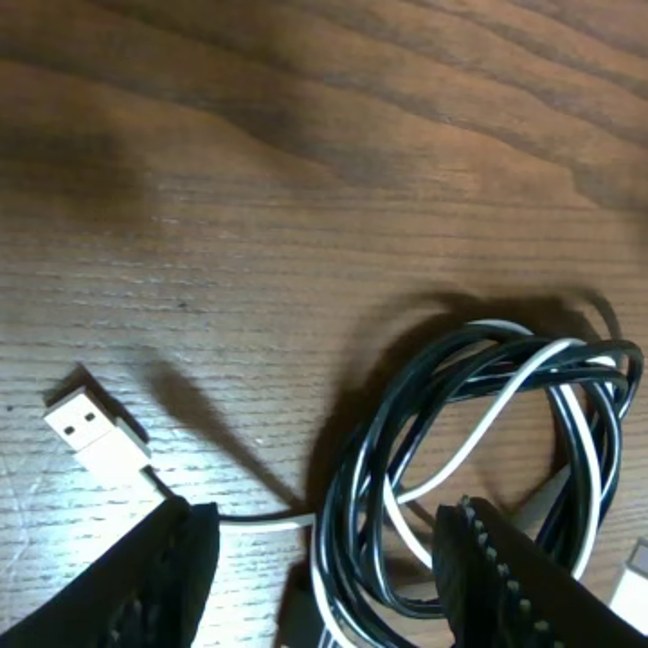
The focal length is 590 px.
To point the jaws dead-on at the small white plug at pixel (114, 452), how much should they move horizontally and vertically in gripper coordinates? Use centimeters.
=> 5.5 to the left; 2.5 down
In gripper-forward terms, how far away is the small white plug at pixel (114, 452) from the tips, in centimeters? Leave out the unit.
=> 5.1
